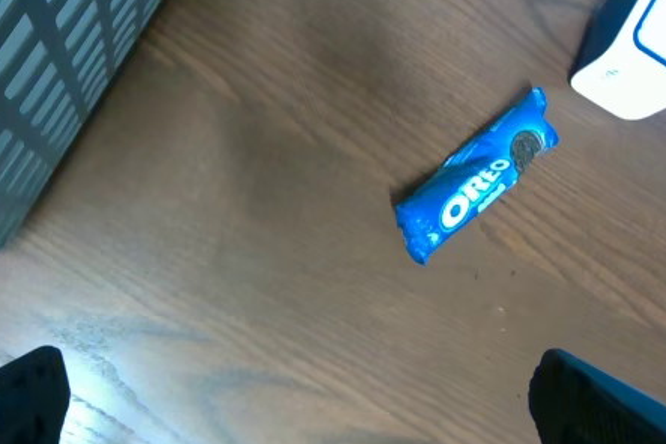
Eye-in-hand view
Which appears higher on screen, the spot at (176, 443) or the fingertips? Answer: The fingertips
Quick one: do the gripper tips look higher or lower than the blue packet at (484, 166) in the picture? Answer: Lower
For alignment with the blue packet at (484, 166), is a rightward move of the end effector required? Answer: Yes
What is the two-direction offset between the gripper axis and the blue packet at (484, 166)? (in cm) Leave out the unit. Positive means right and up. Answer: (16.0, -8.3)
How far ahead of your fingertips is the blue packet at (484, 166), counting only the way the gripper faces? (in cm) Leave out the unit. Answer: 31.7
